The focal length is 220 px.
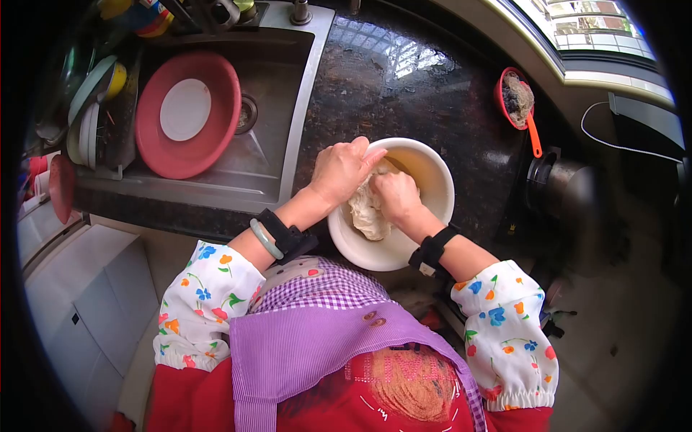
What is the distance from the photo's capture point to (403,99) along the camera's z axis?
399 millimetres

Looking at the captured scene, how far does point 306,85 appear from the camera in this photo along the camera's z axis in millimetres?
349

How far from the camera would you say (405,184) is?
0.364 metres

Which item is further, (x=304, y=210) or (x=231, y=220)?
(x=231, y=220)

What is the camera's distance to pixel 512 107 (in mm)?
393

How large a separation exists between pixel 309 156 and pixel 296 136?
45 millimetres

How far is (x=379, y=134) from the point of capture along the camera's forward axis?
41.2cm

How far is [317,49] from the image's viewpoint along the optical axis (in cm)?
32.6

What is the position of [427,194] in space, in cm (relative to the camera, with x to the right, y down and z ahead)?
(14.4, -4.1, 42.5)

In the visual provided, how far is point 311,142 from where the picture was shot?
388 millimetres

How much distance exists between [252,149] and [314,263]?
36.9 cm

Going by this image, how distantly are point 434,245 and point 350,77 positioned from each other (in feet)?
1.093

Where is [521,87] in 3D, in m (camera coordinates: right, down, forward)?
(0.412, -0.316, 0.361)

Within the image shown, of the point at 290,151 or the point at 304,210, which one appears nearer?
the point at 304,210

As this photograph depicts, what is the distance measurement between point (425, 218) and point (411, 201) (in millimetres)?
39

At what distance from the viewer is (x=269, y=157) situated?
1.858ft

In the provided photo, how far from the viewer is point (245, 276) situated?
228 millimetres

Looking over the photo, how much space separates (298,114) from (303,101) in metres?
0.028

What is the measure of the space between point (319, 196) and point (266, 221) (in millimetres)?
76

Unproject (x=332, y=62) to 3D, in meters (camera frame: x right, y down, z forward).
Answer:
(-0.041, -0.284, 0.340)
